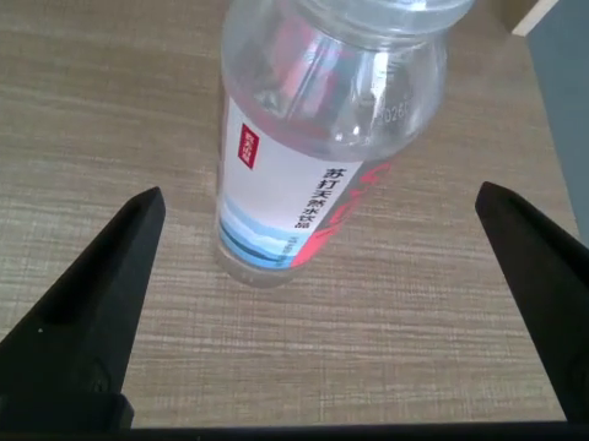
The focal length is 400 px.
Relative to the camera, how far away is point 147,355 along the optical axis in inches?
8.51

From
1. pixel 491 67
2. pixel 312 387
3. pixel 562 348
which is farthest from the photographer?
pixel 491 67

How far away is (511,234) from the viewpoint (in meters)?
0.10

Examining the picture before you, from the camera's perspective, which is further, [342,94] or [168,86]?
[168,86]

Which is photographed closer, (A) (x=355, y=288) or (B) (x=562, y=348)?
(B) (x=562, y=348)

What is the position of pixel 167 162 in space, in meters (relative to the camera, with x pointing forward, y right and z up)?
(0.256, -0.081, 0.037)

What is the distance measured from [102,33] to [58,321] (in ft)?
0.85

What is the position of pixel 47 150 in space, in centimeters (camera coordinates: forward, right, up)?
(24.0, -15.1, 4.3)

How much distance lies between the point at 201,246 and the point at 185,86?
0.11 m

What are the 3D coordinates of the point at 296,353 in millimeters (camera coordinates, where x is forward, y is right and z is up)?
(234, 1, -78)

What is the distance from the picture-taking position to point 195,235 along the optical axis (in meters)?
0.24

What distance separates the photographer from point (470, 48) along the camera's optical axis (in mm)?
354

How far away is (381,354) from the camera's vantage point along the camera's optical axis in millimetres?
244

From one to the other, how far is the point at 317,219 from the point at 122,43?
0.723 ft

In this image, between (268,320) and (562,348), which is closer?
(562,348)

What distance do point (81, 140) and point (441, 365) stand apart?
0.26m

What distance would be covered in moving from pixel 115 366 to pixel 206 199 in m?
0.18

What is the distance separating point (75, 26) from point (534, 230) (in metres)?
0.30

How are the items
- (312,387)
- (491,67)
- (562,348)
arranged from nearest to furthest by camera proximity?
1. (562,348)
2. (312,387)
3. (491,67)

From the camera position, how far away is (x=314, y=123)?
0.10 metres

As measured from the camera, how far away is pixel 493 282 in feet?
0.92

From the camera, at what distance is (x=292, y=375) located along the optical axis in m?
0.23

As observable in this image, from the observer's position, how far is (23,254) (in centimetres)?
21.9
